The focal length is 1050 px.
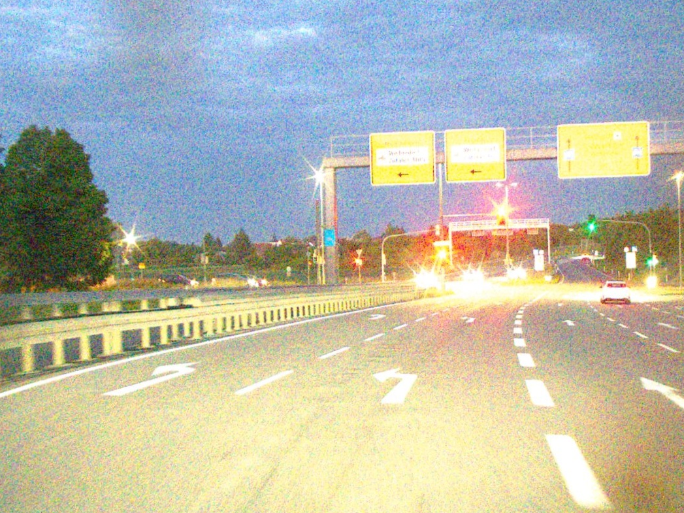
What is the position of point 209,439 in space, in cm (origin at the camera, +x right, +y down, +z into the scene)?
(-126, 167, 1007)

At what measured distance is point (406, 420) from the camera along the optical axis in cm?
1151

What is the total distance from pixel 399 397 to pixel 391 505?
677 cm

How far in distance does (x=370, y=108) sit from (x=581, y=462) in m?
40.4

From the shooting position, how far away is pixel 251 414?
39.2 ft

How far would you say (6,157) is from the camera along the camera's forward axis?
79941 millimetres

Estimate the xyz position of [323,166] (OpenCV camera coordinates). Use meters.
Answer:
(-0.86, -3.99, 49.57)

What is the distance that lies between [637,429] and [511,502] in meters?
4.47

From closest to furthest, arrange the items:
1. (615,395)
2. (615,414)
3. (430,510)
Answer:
(430,510), (615,414), (615,395)

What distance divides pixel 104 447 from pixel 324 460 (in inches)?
85.7

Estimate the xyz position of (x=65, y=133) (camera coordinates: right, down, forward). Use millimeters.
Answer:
(-19893, -8406, 76790)

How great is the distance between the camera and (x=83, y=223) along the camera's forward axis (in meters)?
73.9

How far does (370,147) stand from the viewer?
168 ft

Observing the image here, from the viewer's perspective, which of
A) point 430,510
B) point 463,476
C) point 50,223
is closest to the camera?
point 430,510

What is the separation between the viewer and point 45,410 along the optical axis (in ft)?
40.1

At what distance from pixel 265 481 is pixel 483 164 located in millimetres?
41023

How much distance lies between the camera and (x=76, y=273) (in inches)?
2935

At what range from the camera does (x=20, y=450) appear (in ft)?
31.4

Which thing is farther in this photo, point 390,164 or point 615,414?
point 390,164

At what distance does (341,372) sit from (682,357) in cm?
975

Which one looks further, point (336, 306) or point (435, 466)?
point (336, 306)

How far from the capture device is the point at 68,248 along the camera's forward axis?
241ft

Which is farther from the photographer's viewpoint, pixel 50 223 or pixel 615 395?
pixel 50 223
